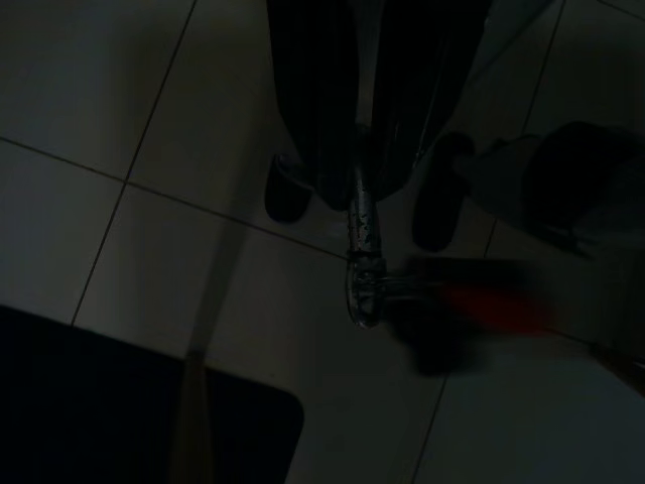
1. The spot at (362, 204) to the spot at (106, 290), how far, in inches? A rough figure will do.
I'd say 25 inches.
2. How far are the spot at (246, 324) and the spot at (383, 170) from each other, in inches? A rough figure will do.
About 23 inches, straight-line.
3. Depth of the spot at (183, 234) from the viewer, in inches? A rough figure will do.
About 25 inches from the camera.
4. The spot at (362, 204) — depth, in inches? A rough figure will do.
Maybe 4 inches.
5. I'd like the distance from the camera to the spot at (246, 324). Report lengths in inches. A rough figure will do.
Depth: 25 inches.
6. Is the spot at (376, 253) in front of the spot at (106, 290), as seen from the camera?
yes
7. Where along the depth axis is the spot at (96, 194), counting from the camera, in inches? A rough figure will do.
Depth: 24 inches.
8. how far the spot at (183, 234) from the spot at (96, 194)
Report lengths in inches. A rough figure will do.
That's roughly 6 inches.
